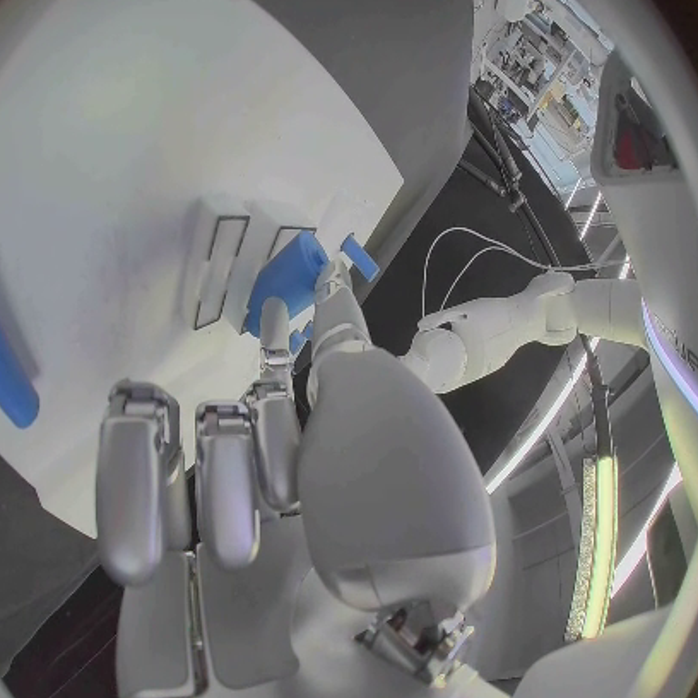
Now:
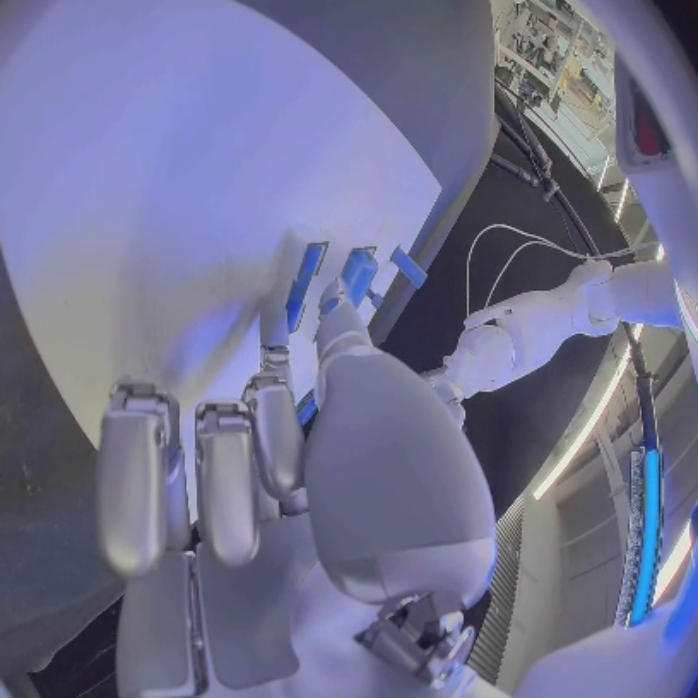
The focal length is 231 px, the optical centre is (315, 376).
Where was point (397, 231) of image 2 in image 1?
[350, 219]
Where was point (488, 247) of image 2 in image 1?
[448, 248]
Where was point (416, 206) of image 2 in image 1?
[374, 196]
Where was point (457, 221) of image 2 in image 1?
[419, 221]
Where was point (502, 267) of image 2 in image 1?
[460, 271]
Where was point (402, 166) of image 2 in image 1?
[358, 149]
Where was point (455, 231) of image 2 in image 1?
[416, 231]
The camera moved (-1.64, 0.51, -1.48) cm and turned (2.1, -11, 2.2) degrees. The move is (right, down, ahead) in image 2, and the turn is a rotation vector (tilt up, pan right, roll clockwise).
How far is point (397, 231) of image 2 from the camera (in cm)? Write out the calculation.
Match in image 1: (350, 219)
Lens distortion: too large to triangulate
Depth by eye ≈ 21.3 cm
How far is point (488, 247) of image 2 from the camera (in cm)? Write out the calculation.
Match in image 1: (448, 248)
Lens distortion: too large to triangulate
Depth by eye ≈ 52.8 cm
